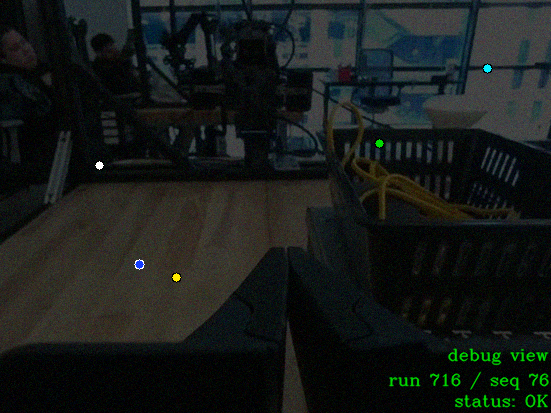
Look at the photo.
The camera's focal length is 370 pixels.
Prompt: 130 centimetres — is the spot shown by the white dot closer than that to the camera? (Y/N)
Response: Y

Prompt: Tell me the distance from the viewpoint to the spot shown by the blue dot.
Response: Around 46.1 centimetres.

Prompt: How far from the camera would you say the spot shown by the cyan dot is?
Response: Maybe 351.2 centimetres.

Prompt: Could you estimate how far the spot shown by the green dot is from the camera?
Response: The depth is 26.1 centimetres.

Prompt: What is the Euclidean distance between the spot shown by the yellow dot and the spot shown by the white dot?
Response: It comes to 43.8 centimetres.

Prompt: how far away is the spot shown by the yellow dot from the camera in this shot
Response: About 43.9 centimetres from the camera.

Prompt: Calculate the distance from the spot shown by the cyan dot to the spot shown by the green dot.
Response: I get 394.9 centimetres.

